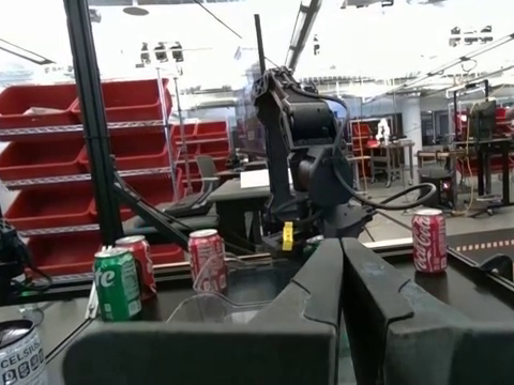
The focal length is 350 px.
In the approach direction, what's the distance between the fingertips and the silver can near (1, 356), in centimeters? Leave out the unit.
9.1

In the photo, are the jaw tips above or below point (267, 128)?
below

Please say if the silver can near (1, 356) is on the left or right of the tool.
left

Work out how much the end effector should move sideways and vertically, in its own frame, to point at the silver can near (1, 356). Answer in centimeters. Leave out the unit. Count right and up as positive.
[-22.6, -13.8]

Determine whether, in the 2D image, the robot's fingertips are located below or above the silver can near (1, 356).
above

